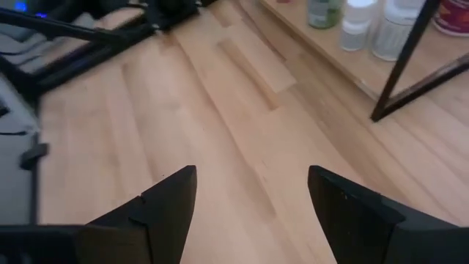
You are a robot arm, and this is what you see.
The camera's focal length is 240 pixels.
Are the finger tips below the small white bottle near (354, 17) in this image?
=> yes
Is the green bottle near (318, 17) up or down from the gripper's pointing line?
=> up
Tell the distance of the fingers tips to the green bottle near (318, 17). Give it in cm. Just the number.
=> 32.9
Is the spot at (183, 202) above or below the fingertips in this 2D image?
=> below
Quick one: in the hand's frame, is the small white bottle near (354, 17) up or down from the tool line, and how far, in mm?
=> up by 88
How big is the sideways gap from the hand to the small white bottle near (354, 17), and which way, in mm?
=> right by 139
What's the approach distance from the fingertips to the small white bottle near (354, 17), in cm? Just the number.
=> 22.6
